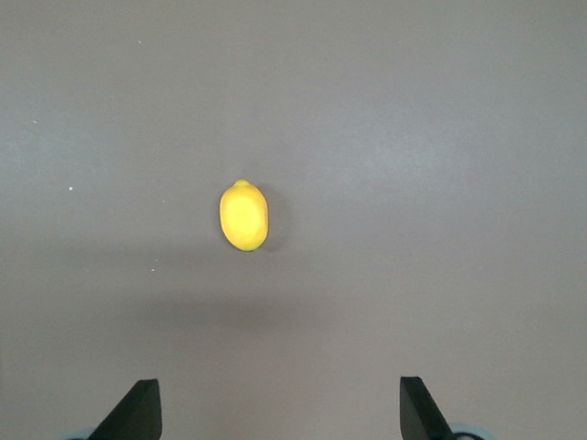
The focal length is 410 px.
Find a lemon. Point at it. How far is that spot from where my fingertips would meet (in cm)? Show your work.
Where the fingertips would meet: pixel (280, 384), depth ≈ 16.4 cm
Lemon: pixel (243, 201), depth ≈ 50.9 cm
Forward = object depth − fingertip depth = 50.9 − 16.4 = 34.5 cm
Right of the fingertips ≈ -6.9 cm
Down from the fingertips ≈ -10.5 cm
Total distance = √(forward² + right² + down²) = √(34.5² + (-6.9)² + (-10.5)²) = 36.7 cm
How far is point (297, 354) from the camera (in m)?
0.578
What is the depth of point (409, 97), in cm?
53.5
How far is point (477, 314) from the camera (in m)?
0.563
